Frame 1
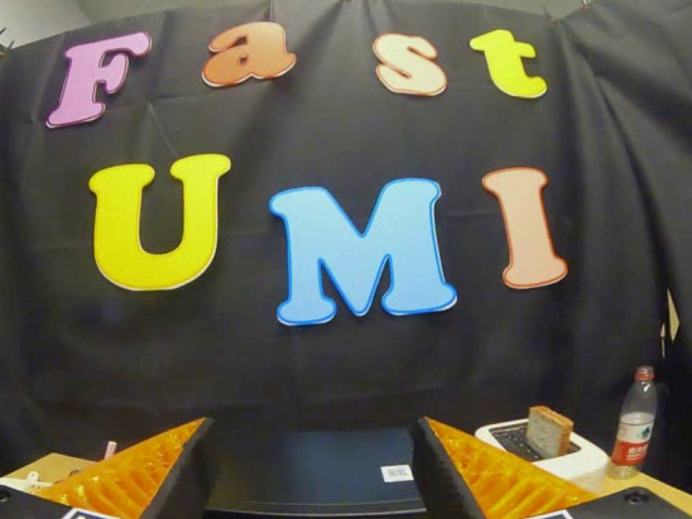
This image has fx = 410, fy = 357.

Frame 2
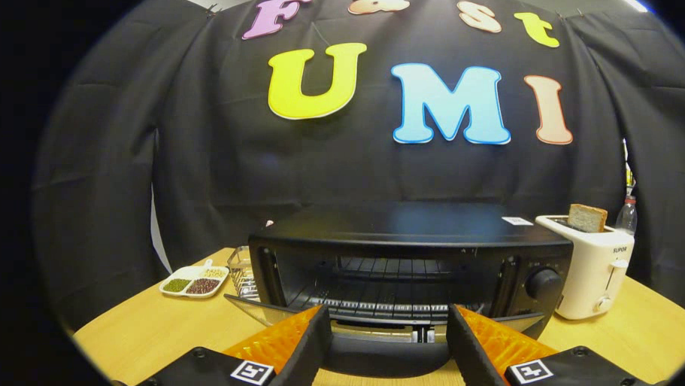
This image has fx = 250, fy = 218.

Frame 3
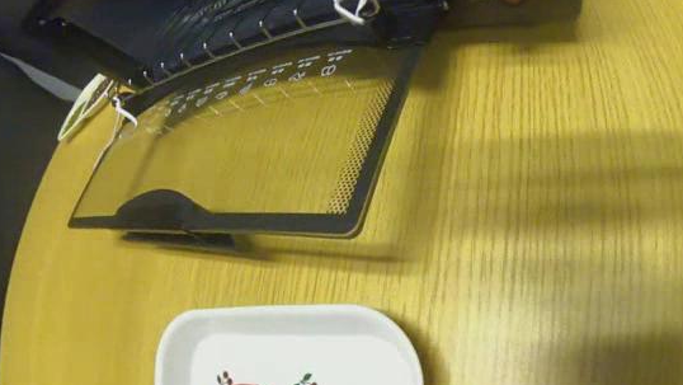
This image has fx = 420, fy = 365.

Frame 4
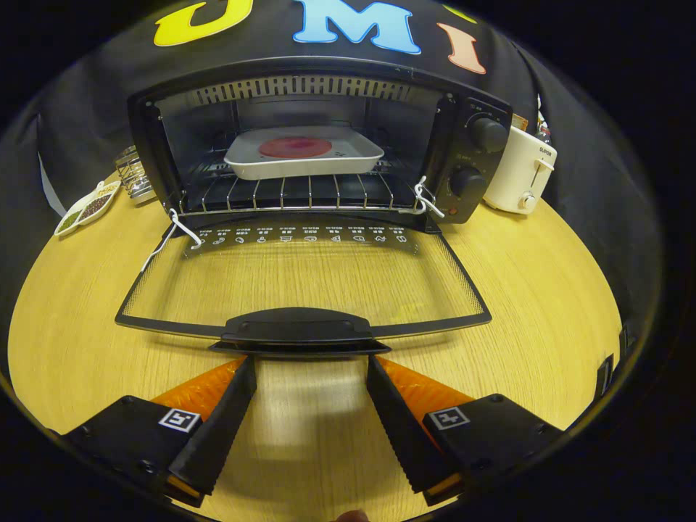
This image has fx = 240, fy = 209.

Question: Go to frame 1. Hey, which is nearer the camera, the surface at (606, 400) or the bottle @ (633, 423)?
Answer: the bottle @ (633, 423)

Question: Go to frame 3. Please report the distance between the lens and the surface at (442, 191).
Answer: about 176 mm

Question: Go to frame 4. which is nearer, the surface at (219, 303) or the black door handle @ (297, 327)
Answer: the black door handle @ (297, 327)

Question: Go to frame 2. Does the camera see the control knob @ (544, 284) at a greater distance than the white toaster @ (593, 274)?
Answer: no

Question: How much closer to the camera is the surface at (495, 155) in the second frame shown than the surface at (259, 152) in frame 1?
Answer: 258 mm

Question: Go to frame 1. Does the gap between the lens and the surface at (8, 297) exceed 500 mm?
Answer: yes

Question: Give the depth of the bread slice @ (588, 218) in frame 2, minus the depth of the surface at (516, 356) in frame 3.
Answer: 139 mm

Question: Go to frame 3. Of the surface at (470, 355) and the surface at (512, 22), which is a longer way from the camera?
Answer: the surface at (512, 22)

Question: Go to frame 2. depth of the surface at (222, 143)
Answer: about 811 mm

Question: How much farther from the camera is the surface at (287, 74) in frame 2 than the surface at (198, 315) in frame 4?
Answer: 602 mm

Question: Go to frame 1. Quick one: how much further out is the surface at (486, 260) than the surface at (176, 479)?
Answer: about 745 mm

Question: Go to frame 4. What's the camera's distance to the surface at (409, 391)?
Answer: about 99 mm

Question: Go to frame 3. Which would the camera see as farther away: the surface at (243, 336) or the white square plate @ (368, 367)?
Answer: the surface at (243, 336)

